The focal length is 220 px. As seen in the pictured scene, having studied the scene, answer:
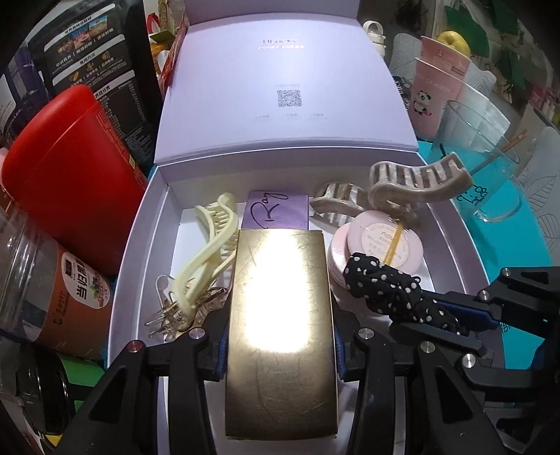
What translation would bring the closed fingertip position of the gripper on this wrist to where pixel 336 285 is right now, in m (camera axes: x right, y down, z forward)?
(0.041, 0.000, 0.015)

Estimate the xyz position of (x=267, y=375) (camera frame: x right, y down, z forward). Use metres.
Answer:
(-0.004, 0.053, 0.070)

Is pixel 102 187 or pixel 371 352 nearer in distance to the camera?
pixel 371 352

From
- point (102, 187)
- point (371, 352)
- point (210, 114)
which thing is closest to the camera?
point (371, 352)

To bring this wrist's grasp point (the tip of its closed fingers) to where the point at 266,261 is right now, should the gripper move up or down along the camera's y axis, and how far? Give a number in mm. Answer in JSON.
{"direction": "up", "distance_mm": 23}

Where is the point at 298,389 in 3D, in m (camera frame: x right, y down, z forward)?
(0.008, 0.058, 0.067)

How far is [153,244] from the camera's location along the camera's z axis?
0.440 feet

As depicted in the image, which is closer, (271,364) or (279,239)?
(271,364)

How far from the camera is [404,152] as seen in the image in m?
0.148

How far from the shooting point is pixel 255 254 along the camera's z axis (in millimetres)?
102

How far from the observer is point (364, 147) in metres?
0.146

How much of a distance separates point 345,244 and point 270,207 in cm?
6.3

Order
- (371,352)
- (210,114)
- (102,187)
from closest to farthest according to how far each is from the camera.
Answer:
(371,352) < (102,187) < (210,114)

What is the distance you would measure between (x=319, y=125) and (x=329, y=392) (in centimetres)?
16.5

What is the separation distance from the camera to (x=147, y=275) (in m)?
0.122

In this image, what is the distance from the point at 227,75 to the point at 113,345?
0.214 metres

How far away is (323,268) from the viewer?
99mm

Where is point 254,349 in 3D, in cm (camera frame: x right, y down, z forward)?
(-1.0, 4.4, 7.7)

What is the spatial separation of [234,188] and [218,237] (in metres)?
0.075

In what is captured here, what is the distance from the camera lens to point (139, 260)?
115mm

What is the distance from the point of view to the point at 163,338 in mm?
122

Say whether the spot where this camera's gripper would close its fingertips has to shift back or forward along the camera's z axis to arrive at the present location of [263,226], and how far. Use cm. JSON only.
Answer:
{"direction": "forward", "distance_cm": 2.5}

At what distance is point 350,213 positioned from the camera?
0.154 meters

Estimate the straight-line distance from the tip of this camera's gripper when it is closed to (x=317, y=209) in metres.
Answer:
0.075

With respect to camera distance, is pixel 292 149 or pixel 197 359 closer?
pixel 197 359

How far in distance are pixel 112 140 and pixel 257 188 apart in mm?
127
